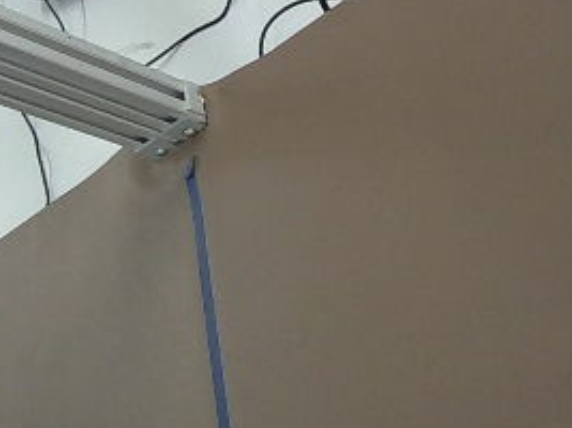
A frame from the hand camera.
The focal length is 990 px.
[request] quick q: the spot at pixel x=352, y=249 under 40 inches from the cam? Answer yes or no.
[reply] yes
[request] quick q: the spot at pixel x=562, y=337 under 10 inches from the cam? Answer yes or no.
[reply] no
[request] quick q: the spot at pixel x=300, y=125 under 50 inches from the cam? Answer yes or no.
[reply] yes
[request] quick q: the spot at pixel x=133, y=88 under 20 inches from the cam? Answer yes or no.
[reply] no
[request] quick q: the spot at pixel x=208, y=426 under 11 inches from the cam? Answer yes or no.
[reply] no
